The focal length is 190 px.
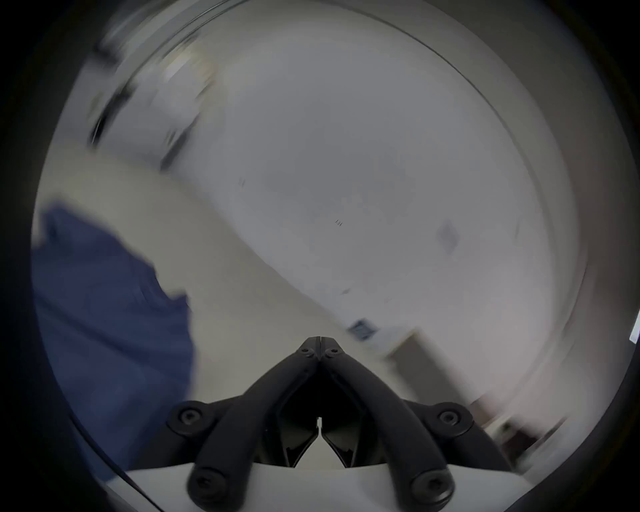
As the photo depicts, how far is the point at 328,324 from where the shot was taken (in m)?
1.193

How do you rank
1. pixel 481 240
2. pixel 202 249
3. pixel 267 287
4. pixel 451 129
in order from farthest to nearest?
pixel 481 240
pixel 451 129
pixel 267 287
pixel 202 249

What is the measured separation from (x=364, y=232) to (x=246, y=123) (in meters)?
1.079

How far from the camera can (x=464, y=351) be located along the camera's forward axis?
1457 millimetres

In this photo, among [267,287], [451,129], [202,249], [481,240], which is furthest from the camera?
[481,240]

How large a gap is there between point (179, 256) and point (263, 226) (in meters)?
0.715

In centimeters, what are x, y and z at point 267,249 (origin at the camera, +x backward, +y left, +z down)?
(-114.2, 32.9, -4.5)

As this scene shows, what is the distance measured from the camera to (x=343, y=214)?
3.753 feet

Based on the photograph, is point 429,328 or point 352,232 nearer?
point 352,232

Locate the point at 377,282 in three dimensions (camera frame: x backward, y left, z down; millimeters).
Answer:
(-1238, -384, 177)

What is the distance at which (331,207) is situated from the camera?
44.55 inches

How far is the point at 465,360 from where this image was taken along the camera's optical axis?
1489mm

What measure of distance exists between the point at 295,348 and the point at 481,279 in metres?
1.734

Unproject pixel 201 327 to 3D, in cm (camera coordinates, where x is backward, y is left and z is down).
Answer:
(-33.9, 25.9, 15.5)

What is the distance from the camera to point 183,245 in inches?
18.73

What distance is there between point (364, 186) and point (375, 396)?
1202 mm

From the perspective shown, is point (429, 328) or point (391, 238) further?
point (429, 328)

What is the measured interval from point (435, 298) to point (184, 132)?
7.617 feet

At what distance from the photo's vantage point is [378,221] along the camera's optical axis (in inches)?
45.92

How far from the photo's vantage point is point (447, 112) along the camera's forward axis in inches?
40.66

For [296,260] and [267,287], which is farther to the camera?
[296,260]

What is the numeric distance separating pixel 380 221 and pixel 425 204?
383 millimetres

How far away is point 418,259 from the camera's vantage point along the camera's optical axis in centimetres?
123.3
